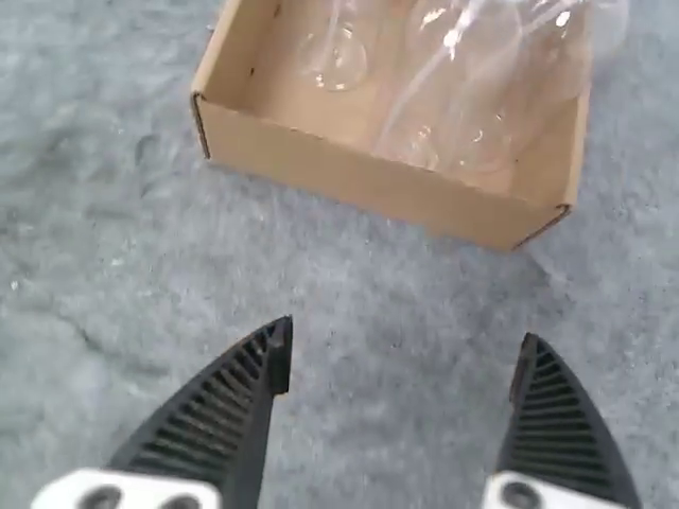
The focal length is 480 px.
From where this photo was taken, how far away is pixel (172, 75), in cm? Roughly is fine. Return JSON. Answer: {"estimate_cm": 23}
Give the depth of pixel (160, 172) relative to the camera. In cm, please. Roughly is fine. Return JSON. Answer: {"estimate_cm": 22}
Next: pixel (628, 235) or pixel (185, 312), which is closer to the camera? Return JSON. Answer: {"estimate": "pixel (185, 312)"}
